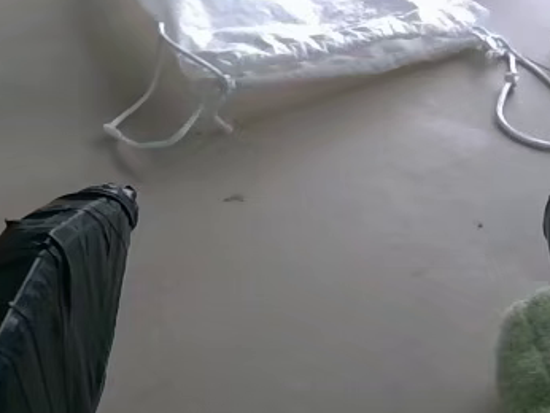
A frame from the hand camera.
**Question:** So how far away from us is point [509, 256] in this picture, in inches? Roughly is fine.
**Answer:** 10 inches

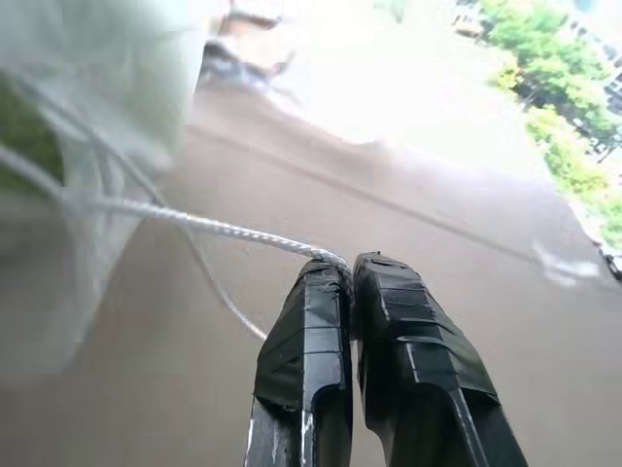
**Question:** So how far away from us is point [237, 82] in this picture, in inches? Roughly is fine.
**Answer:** 12 inches

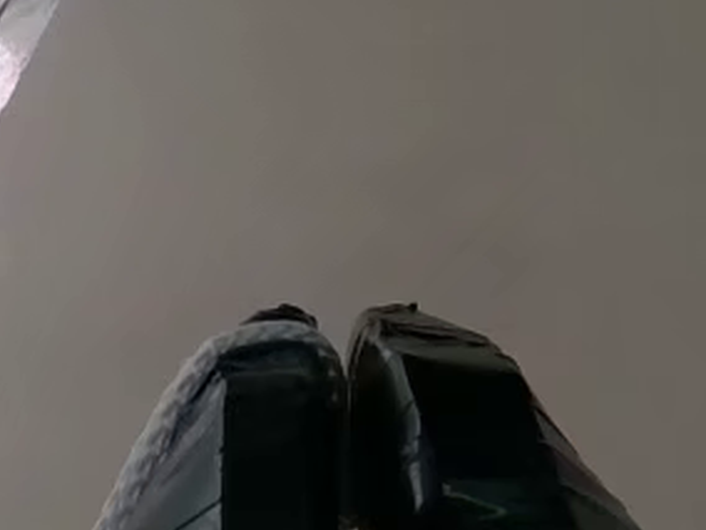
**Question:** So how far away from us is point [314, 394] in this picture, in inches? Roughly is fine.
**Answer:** 3 inches

